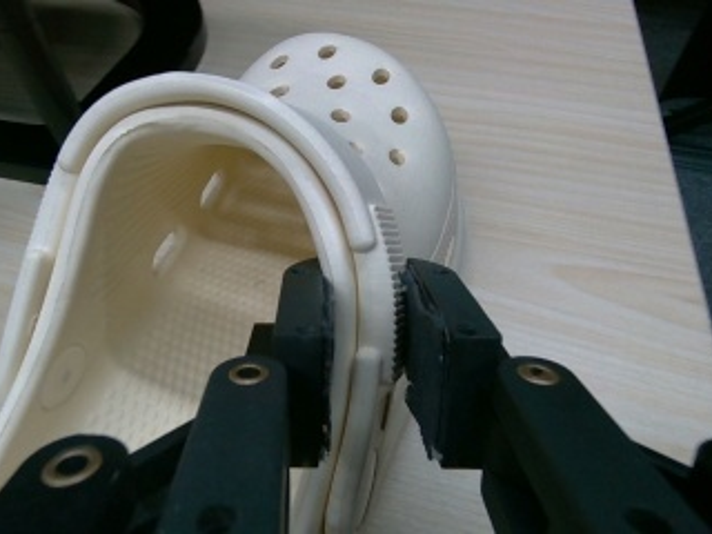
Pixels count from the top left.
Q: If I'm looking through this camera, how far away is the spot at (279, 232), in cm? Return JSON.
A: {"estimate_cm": 18.9}
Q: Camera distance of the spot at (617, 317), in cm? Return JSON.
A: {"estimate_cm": 19.5}
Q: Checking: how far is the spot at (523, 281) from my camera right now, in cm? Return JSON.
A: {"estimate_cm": 20.4}
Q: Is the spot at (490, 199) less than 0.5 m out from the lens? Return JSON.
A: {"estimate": true}
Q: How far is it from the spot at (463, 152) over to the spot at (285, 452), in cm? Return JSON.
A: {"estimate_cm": 22.1}
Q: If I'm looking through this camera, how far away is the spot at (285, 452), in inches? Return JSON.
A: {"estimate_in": 2.2}
